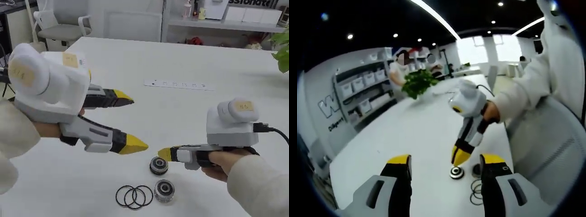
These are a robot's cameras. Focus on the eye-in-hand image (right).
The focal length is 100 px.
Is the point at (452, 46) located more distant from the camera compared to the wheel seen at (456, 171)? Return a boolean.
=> true
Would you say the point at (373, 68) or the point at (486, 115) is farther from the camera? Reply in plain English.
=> Probably the point at (373, 68).
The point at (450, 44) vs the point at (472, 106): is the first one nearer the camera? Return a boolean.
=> false
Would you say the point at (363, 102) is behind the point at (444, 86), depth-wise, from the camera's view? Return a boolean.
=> true
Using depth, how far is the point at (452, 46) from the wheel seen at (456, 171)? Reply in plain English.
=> It's about 5.73 m.
